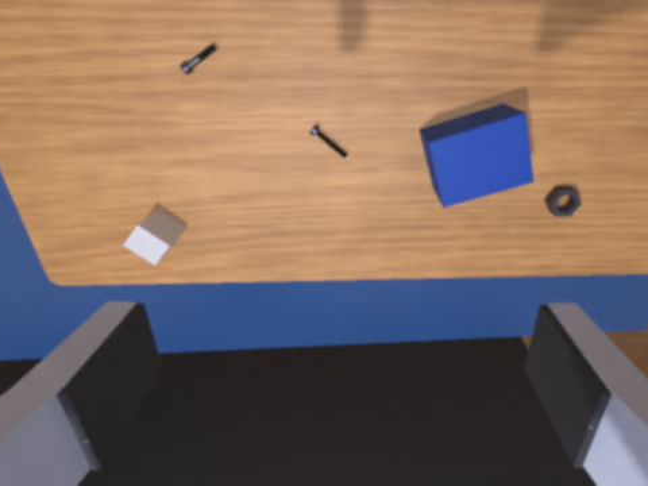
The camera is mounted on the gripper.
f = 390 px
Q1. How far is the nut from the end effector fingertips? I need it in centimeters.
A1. 33.1 centimetres

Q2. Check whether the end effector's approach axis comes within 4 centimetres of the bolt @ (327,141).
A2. Yes

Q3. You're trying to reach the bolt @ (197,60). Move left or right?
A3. Left

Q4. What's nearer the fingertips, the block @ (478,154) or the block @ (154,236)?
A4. The block @ (478,154)

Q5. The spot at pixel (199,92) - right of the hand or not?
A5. No

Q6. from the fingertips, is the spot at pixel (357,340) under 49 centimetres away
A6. Yes

